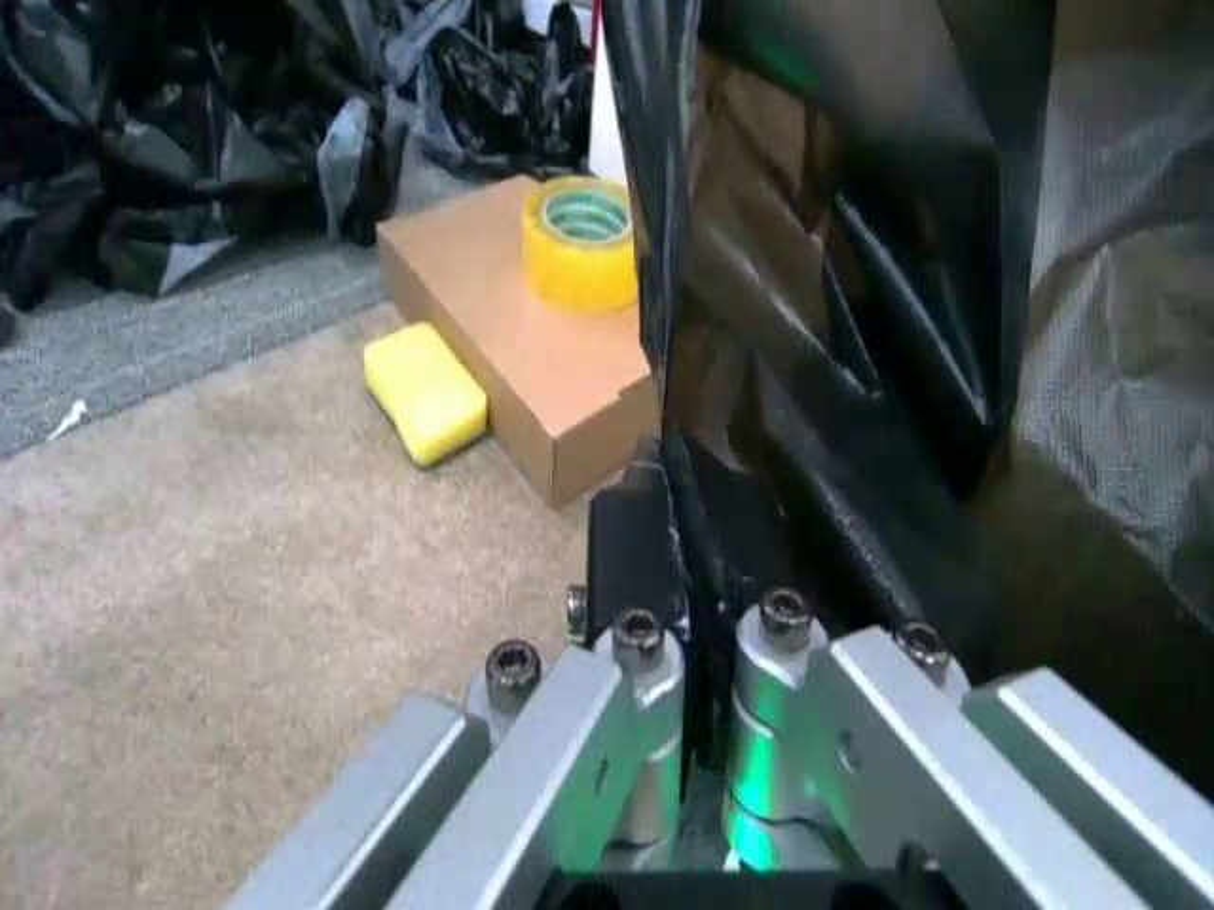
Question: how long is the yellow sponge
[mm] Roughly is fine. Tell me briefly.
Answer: Looks like 110 mm.

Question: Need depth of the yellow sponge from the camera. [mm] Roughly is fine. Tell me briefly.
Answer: The yellow sponge sits about 512 mm away.

